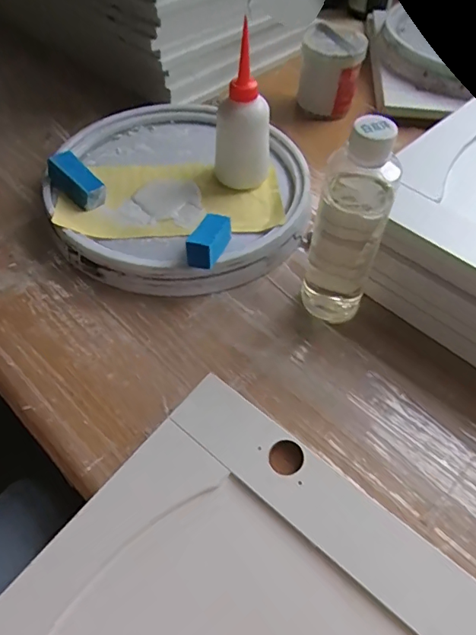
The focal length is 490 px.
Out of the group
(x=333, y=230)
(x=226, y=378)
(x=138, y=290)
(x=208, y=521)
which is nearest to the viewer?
(x=208, y=521)

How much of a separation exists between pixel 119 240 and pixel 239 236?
4.85 inches

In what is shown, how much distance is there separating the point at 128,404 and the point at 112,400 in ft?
0.044

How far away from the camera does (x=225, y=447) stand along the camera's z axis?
0.370m

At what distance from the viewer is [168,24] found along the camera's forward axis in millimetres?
613

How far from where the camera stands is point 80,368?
0.441m

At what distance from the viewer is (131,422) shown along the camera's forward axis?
1.341 ft

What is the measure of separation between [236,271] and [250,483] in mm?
211

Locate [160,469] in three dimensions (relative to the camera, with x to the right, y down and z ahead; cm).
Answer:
(-5.7, 11.2, 36.6)

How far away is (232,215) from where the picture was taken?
52.5 cm

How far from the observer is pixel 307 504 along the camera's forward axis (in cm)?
34.8

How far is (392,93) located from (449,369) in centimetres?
42.7

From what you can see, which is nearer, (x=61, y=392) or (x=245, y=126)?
(x=61, y=392)

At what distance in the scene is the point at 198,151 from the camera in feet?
2.188

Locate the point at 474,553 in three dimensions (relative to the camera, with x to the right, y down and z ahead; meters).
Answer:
(0.171, 0.170, 0.357)

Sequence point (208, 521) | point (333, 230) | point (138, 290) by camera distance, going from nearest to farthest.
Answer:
point (208, 521) < point (333, 230) < point (138, 290)

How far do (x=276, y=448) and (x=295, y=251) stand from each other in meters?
0.239

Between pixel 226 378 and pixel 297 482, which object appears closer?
pixel 297 482

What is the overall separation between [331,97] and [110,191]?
1.098ft

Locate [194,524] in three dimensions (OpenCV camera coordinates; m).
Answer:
(-0.031, 0.147, 0.351)

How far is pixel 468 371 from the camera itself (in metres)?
0.465

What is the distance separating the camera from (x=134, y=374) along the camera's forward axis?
43.9 centimetres

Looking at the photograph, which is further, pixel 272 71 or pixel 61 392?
pixel 272 71
